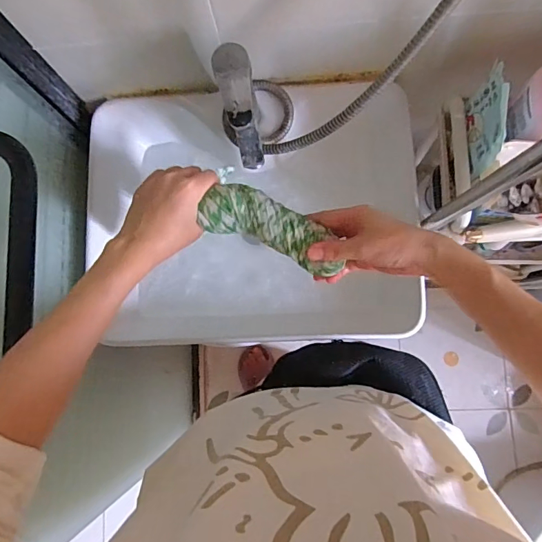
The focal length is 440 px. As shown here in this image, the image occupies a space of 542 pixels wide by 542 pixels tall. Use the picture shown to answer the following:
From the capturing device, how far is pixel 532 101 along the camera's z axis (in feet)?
1.505

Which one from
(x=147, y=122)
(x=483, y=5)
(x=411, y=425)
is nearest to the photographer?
(x=411, y=425)

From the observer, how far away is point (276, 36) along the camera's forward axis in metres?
0.524

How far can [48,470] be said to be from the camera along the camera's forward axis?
28.38 inches

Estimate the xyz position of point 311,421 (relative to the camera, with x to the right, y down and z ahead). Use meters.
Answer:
(0.035, 0.130, 0.380)

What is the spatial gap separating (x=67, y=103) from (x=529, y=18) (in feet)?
1.858

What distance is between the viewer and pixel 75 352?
345 mm

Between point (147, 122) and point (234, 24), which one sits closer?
point (234, 24)

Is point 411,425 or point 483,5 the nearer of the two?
point 411,425

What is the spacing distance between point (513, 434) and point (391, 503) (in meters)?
1.018

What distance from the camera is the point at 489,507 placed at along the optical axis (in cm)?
32.7

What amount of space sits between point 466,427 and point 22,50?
1223 mm

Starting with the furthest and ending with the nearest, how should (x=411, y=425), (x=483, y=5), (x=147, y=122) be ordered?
(x=147, y=122) > (x=483, y=5) > (x=411, y=425)

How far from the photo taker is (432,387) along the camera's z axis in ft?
1.725

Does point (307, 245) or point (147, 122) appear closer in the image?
point (307, 245)

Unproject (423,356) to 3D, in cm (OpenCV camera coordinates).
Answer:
(41.6, 23.5, 120.7)

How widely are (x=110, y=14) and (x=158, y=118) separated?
0.177 m

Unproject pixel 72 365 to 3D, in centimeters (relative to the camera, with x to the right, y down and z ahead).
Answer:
(-15.4, 7.3, 34.2)

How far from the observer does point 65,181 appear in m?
0.596

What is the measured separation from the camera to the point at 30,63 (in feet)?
1.705

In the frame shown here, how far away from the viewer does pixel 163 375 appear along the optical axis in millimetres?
953

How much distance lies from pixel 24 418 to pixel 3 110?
345mm

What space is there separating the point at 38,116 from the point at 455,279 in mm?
513
